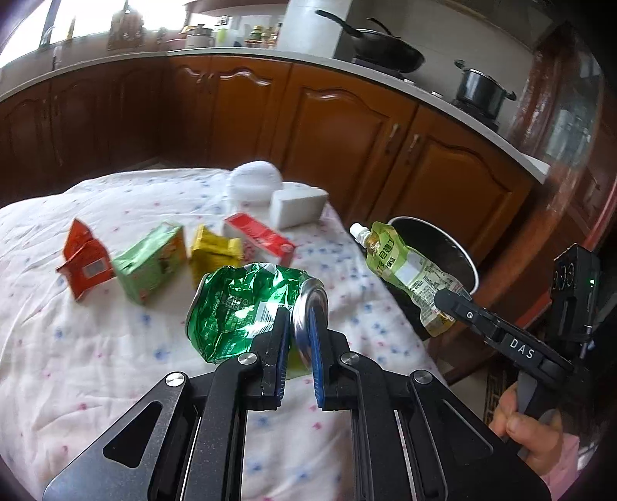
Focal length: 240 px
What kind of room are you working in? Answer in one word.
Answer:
Kitchen
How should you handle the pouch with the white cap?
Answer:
Grip it gently and avoid squeezing hard, in case anything left inside leaks out.
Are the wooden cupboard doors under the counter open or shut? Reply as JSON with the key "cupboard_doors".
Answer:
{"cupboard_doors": "shut"}
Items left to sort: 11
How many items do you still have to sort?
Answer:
11 items
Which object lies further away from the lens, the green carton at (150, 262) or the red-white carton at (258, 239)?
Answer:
The red-white carton.
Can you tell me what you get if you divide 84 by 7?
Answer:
Dividing 84 by 7 gives 12.
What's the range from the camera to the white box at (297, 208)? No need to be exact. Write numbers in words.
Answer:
Thirteen inches.
